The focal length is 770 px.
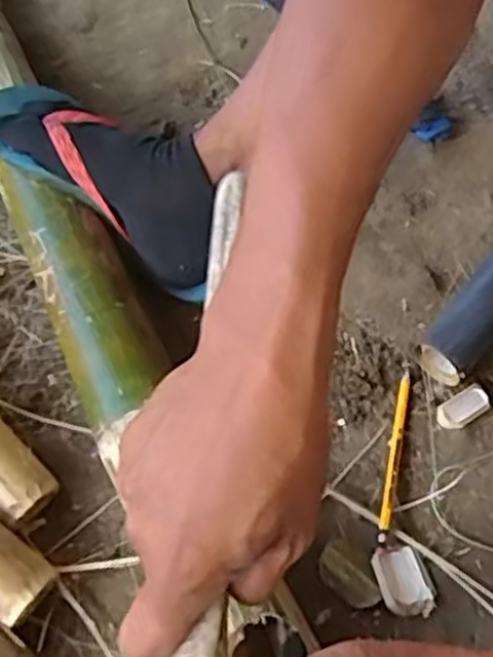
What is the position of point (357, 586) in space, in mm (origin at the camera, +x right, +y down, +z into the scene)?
(80, 179, 556)

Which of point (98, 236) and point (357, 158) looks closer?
point (357, 158)

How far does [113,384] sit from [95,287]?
3.45 inches

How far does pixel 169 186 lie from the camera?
0.627 meters

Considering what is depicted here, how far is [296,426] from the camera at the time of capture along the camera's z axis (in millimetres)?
304

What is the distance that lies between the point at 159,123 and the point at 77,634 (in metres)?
0.478

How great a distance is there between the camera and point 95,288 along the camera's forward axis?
0.611m

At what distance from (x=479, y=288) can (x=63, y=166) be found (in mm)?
359

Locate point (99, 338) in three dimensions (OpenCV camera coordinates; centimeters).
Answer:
(-10.7, 0.5, 58.7)

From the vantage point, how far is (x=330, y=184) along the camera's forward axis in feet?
0.987

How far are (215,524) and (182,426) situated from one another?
0.041 m

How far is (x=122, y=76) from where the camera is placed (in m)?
0.820

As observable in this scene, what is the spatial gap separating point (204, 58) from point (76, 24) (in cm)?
15.5

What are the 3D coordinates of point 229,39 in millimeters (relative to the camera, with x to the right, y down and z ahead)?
(-18, -327, 845)

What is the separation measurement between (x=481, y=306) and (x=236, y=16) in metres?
0.475

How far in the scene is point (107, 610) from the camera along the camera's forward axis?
22.60 inches

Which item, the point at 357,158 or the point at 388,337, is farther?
the point at 388,337

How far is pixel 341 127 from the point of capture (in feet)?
0.988

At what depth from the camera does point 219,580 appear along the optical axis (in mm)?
305

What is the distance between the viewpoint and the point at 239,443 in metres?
0.302
